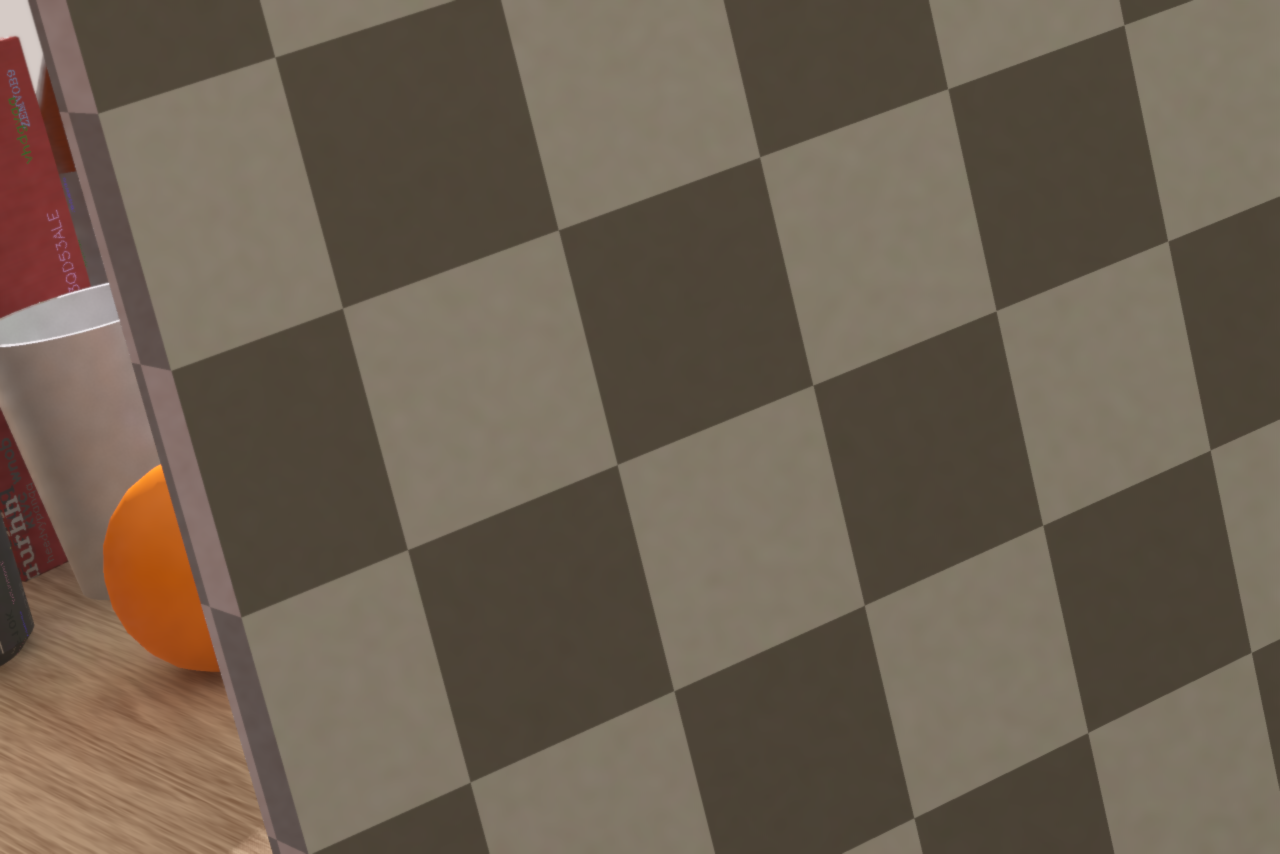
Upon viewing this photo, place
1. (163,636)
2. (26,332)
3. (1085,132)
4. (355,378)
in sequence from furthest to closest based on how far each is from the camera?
(26,332) > (163,636) > (1085,132) > (355,378)

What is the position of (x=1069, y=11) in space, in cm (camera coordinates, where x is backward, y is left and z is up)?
(-77.6, -9.9, 9.6)

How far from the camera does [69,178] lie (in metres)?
1.513

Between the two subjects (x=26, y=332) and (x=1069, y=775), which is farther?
(x=26, y=332)

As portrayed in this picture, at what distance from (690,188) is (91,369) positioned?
53.8 centimetres

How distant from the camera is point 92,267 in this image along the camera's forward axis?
152.4 cm

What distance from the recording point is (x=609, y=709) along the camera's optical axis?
72.9 cm

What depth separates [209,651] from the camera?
3.642 feet

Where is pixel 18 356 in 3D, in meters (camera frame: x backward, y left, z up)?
(-1.223, 0.227, 0.026)

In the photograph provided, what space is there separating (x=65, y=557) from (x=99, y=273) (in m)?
0.232

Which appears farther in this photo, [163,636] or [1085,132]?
[163,636]

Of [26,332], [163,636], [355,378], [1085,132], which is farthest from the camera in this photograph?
[26,332]

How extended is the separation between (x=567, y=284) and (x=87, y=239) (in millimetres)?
842

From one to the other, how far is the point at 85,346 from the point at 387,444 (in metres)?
0.545

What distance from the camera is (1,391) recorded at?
1.241m

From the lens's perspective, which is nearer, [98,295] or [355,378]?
[355,378]

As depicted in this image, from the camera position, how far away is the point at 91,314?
1298 mm

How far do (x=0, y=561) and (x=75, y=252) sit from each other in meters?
0.170

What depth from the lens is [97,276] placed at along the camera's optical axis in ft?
5.002

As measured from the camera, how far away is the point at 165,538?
3.611 ft

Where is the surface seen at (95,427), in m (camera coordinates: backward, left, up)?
(-1.229, 0.200, 0.000)

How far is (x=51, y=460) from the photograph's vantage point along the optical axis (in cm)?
124.0

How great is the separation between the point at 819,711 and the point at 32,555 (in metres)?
0.623
